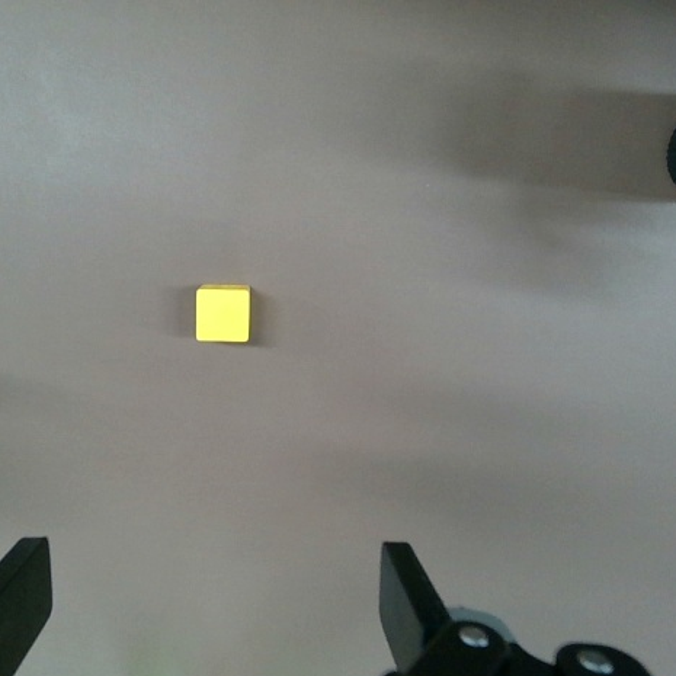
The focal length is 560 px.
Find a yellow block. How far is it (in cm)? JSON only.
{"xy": [223, 306], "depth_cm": 52.8}
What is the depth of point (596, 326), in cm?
57.3
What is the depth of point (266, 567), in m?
0.64
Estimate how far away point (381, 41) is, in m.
0.52
